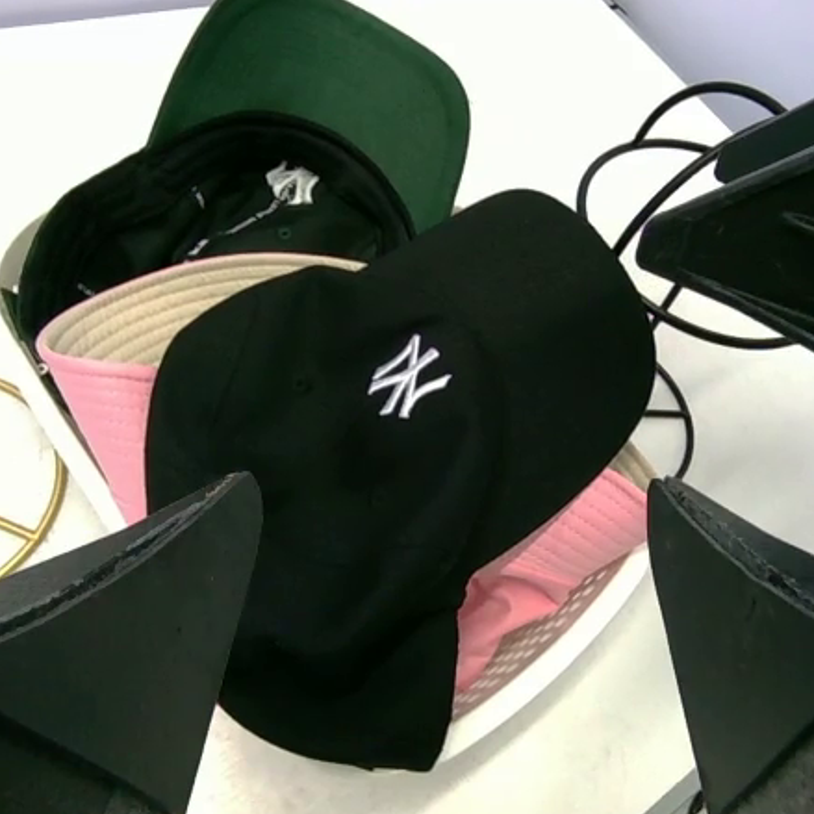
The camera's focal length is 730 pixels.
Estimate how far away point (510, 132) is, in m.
0.651
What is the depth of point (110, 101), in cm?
54.5
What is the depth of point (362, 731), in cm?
27.2
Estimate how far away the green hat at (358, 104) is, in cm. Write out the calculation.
Physical span: about 15.2 cm
Opposite edges: (186, 51), (466, 138)
Apparent span = sqrt((466 - 186)^2 + (138 - 51)^2) = 293 px
Depth = focal length * physical span / apparent span = 730 * 15.2 / 293 = 37.9 cm
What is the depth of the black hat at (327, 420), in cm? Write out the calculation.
Physical span: about 16.6 cm
Opposite edges: (181, 333), (521, 536)
Apparent span = sqrt((521 - 181)^2 + (536 - 333)^2) = 396 px
Depth = focal length * physical span / apparent span = 730 * 16.6 / 396 = 30.6 cm
